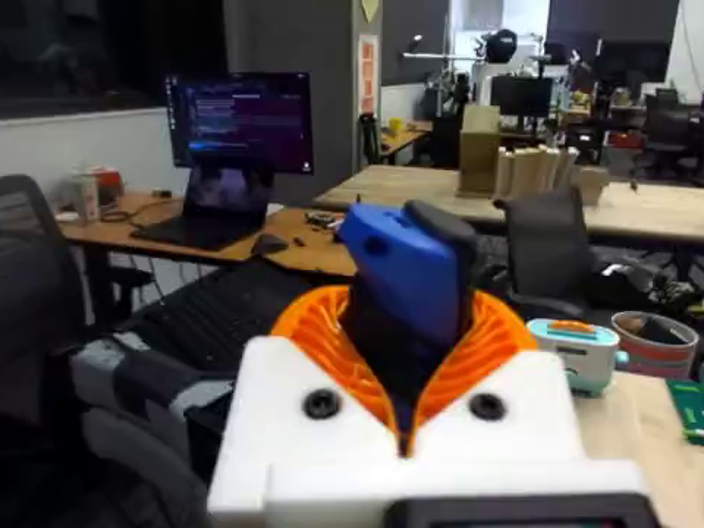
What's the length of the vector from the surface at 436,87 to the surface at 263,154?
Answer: ~184.4 in
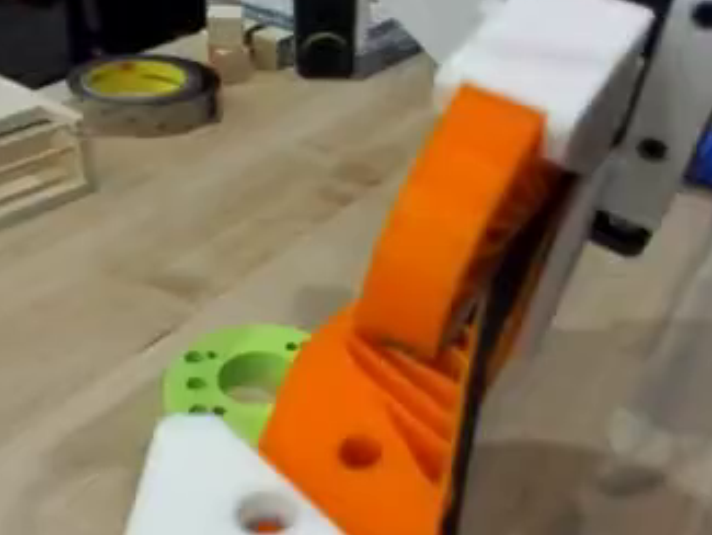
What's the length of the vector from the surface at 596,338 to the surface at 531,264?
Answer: ~11.4 in
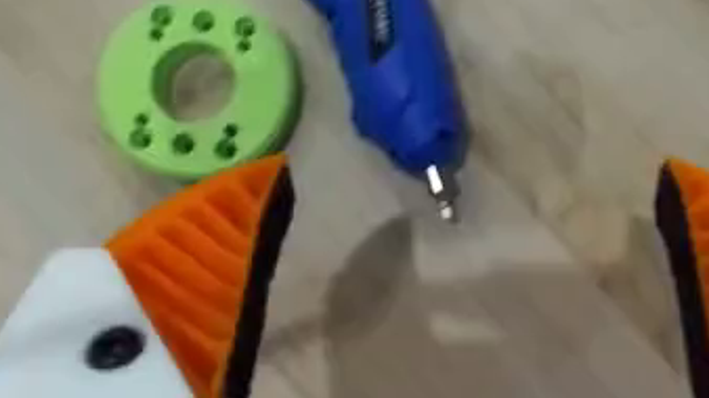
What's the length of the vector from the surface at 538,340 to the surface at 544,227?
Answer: ~2.0 in
